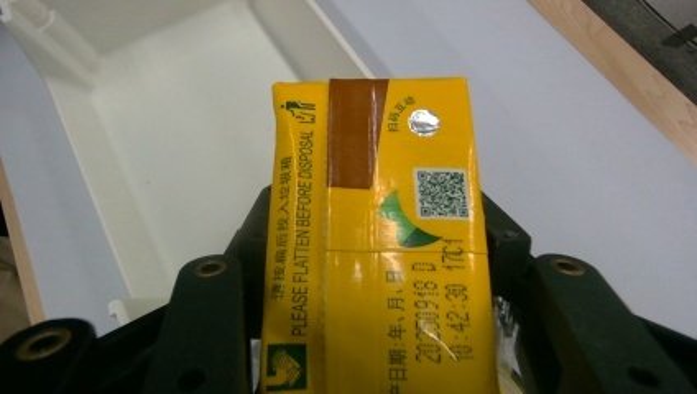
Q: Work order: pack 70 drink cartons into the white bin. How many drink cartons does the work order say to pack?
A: 70 cartons
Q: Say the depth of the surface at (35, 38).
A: 26.8 cm
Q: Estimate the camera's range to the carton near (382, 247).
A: 7.3 cm
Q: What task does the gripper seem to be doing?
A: Holding or moving a drink carton
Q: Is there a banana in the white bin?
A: No, there isn't.
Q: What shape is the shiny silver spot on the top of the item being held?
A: The shiny silver spot is round.
